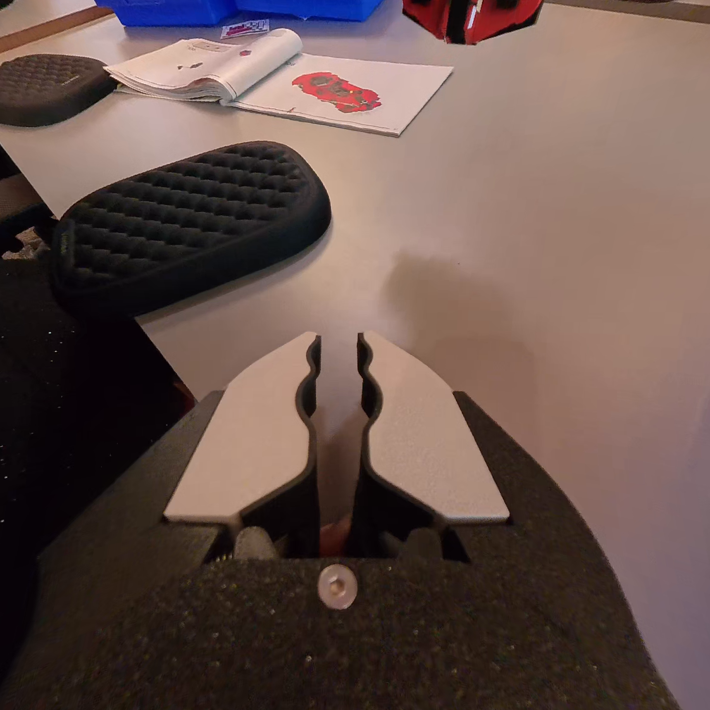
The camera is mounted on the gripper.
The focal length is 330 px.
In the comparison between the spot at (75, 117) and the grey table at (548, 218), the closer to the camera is the grey table at (548, 218).
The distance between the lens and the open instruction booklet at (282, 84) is 13.5 inches.
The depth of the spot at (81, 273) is 7.4 inches.
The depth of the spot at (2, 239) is 13.6 inches.
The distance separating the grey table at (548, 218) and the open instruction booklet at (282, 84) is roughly 12.1 inches.
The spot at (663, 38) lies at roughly 12.8 inches from the camera.
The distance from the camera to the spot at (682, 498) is 5.0 inches.
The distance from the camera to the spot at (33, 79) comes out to 14.4 inches.
